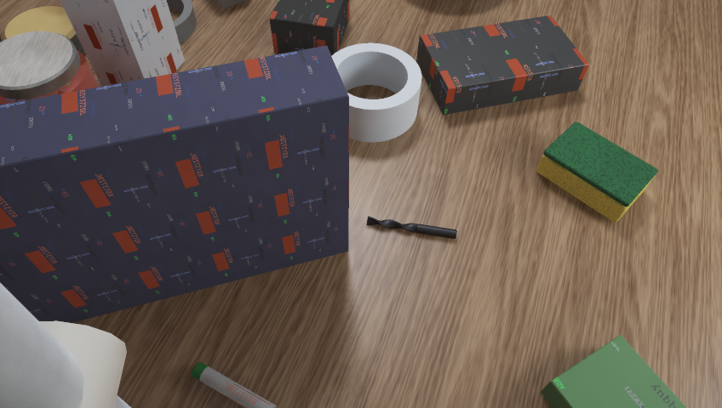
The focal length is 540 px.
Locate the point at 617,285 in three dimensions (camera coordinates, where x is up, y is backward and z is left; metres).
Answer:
(-0.073, -0.485, -0.229)

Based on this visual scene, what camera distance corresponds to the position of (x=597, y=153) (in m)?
0.533

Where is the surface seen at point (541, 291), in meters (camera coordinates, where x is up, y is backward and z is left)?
(-0.077, -0.480, -0.159)

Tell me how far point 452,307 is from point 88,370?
0.304 metres

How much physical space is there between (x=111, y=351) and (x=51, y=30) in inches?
20.43

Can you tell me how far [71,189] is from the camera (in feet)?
1.100

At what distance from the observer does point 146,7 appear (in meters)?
0.556

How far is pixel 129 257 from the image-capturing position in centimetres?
40.7

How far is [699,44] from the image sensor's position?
690 mm

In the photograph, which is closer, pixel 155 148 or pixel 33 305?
pixel 155 148

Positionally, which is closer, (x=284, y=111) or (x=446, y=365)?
(x=284, y=111)

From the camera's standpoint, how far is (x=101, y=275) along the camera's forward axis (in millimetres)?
414

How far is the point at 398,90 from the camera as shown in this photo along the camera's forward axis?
618mm

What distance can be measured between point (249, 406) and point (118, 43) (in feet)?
1.263

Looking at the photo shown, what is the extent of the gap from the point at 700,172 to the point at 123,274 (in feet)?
1.845

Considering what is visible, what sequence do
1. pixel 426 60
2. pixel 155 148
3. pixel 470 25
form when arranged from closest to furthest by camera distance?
pixel 155 148 → pixel 426 60 → pixel 470 25

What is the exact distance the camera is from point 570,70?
603 mm
